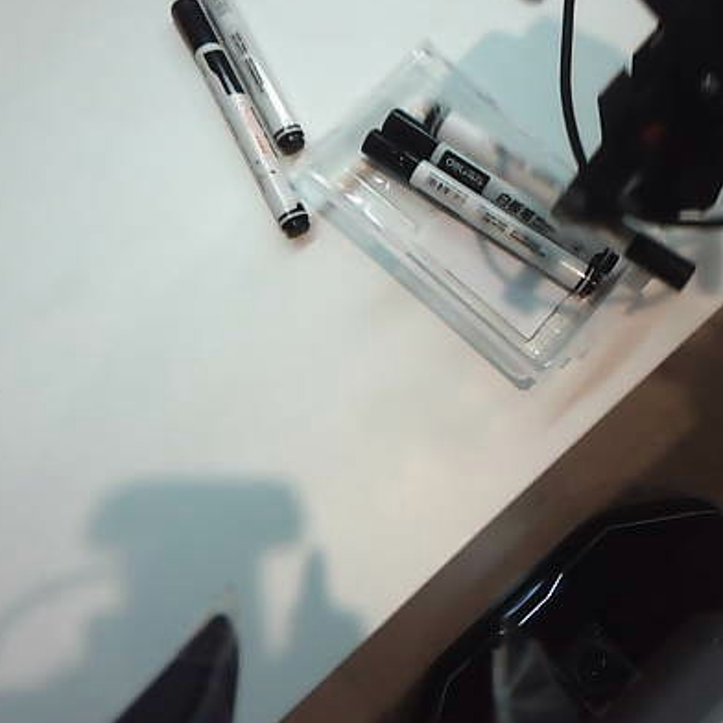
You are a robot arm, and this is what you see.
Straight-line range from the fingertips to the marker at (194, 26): 42.2 cm.
